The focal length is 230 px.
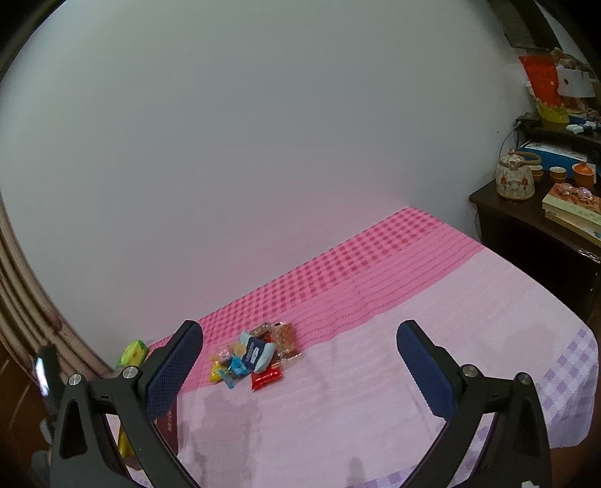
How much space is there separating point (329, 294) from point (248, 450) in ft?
1.096

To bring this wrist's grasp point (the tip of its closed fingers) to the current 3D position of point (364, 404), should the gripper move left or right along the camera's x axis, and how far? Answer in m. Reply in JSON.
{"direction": "right", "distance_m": 0.081}

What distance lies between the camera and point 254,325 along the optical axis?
51.5cm

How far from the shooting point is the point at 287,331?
41.5 centimetres

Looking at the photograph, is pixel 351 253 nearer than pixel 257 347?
No

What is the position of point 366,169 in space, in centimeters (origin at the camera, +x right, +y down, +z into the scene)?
(17.0, -22.0, 54.2)

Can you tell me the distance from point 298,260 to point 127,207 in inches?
20.80

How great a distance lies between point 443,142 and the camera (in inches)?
20.13

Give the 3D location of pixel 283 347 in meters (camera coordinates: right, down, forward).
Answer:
(-0.028, 0.160, 0.381)

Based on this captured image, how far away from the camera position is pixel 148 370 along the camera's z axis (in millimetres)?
64

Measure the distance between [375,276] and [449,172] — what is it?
42.8cm

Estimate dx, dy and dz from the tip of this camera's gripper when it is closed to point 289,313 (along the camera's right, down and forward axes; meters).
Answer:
(-0.023, 0.087, 0.356)

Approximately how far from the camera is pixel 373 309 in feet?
1.221

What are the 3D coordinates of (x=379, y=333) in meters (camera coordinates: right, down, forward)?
(0.122, 0.117, 0.324)

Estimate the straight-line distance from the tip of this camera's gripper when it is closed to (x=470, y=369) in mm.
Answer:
93

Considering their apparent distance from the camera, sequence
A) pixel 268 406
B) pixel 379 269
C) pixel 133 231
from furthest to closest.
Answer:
pixel 133 231, pixel 379 269, pixel 268 406

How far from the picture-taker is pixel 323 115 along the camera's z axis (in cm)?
48.0

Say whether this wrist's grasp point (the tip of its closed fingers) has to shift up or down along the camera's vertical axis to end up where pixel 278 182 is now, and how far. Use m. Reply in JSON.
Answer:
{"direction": "up", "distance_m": 0.217}

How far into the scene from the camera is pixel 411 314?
31.7cm

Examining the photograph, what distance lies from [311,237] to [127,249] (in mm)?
570

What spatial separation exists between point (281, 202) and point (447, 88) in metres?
0.608

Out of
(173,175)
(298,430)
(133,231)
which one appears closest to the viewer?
(298,430)

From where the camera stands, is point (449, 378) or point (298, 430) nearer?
point (449, 378)

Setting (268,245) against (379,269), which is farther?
(268,245)

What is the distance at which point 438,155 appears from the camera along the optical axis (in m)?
0.527

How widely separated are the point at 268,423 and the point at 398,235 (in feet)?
1.529

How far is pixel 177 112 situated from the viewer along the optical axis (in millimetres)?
437
